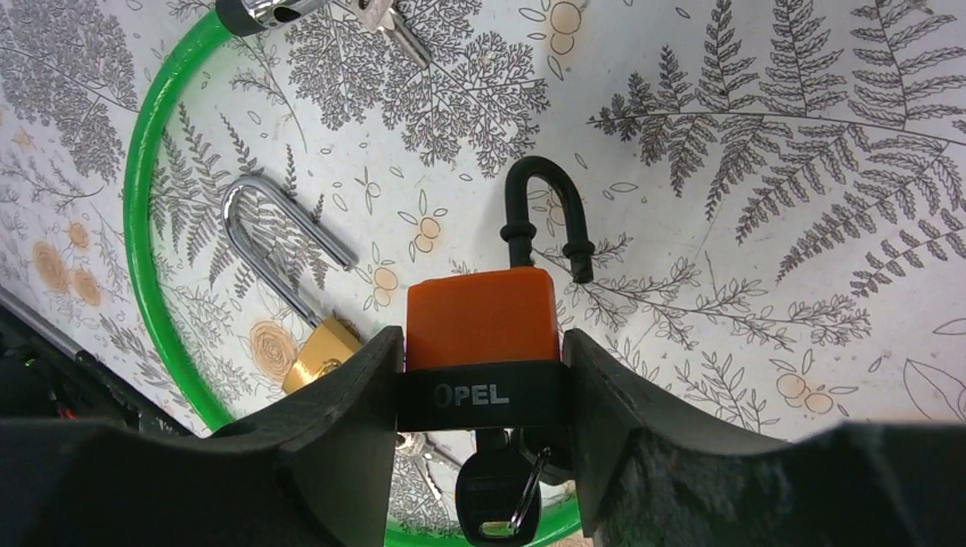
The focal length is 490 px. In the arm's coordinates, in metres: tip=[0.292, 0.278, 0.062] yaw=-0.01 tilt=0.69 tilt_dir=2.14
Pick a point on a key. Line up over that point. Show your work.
Key: at (391, 25)
Going straight down, the gripper lands at: (485, 339)
Offset right in the image ≈ -0.065 m
Offset up in the image ≈ 0.098 m
Image right, in the arm's axes = (cos(yaw), sin(yaw)) = (cos(-0.01), sin(-0.01)) = (1.000, -0.010)
Image up, in the arm's axes = (-sin(yaw), cos(yaw)) = (0.010, 1.000)
Move = offset right × image right + offset up × image up = -0.065 × (1.000, -0.010) + 0.098 × (0.010, 1.000) = (-0.064, 0.099) m
Target = tip + move = (0.292, 0.278) + (-0.064, 0.099) = (0.228, 0.377) m
Length of the move = √((-0.064)² + 0.099²) = 0.118 m
Already lined up (within 0.02 m)? 0.118 ≥ 0.02, so no
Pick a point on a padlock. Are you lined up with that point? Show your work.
Padlock: at (333, 344)
Going straight down, the gripper lands at: (485, 339)
Offset right in the image ≈ -0.103 m
Offset up in the image ≈ -0.041 m
Image right, in the arm's axes = (cos(yaw), sin(yaw)) = (cos(-0.01), sin(-0.01)) = (1.000, -0.010)
Image up, in the arm's axes = (-sin(yaw), cos(yaw)) = (0.010, 1.000)
Move = offset right × image right + offset up × image up = -0.103 × (1.000, -0.010) + (-0.041) × (0.010, 1.000) = (-0.103, -0.040) m
Target = tip + move = (0.292, 0.278) + (-0.103, -0.040) = (0.189, 0.238) m
Length of the move = √((-0.103)² + (-0.040)²) = 0.110 m
Lined up (within 0.02 m)? 0.110 ≥ 0.02, so no
